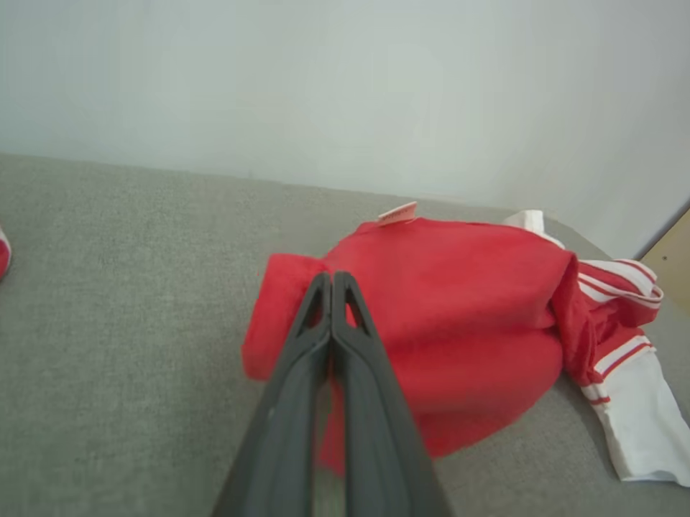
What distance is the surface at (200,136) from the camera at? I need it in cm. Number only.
44.5
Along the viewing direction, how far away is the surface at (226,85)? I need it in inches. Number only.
16.6
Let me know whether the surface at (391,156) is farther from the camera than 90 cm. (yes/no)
No
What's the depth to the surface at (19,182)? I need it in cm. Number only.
23.1
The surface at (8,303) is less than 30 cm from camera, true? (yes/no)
Yes
